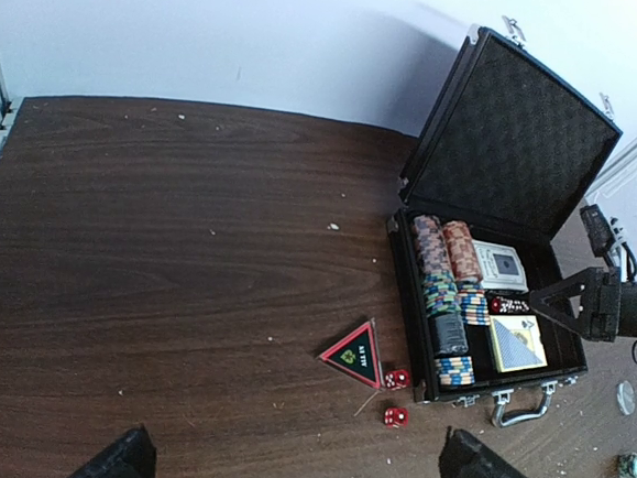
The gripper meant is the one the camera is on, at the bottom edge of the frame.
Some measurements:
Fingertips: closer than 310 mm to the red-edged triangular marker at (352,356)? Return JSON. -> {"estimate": true}
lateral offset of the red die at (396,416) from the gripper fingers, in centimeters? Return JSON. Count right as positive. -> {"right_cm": 8.8}
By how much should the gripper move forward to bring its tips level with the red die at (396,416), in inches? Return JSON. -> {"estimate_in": 6.2}
